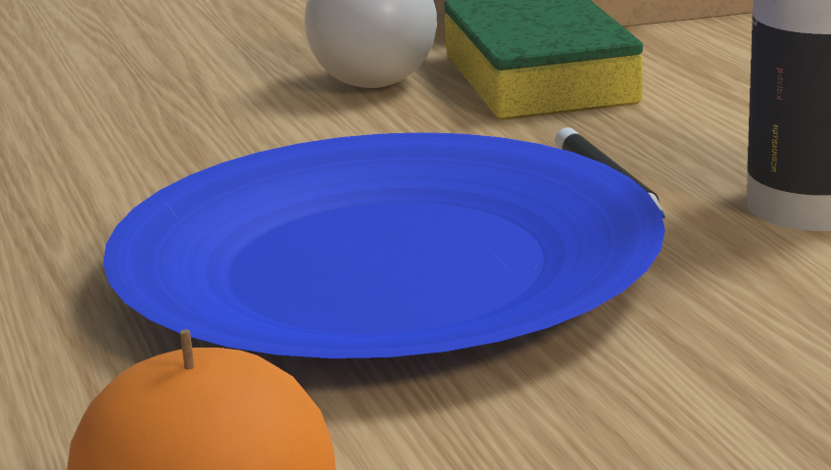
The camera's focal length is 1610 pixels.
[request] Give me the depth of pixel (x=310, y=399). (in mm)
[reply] 422
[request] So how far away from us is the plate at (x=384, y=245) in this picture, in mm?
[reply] 625
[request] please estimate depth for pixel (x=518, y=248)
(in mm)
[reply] 616
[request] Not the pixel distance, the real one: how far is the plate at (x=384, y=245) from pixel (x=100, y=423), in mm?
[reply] 236
